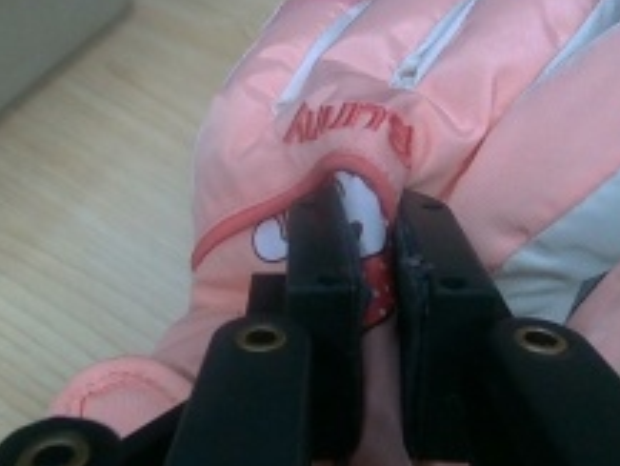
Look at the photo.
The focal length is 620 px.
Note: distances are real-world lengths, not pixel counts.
The spot at <544, 87> and the spot at <112, 61> are 260 millimetres apart.
The spot at <261, 370> and the spot at <247, 318> are 11 millimetres apart.
The spot at <184, 67> and the spot at <375, 464> are 268 millimetres apart.
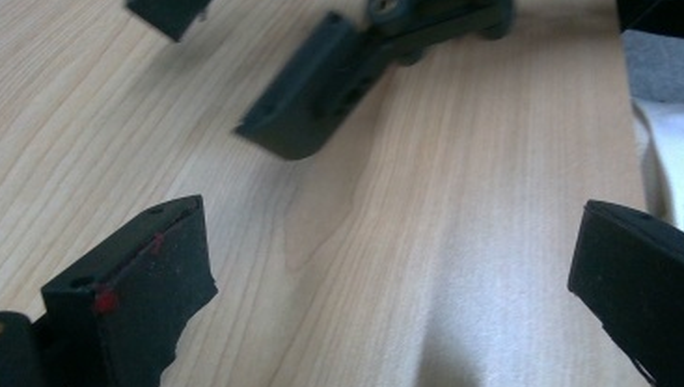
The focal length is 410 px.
The spot at <390, 248> and the spot at <541, 146> are 87 millimetres apart.
The spot at <254, 317> and the spot at <535, 153> are 133 millimetres apart.
The spot at <217, 56> and the spot at <263, 214> are 93 millimetres apart.
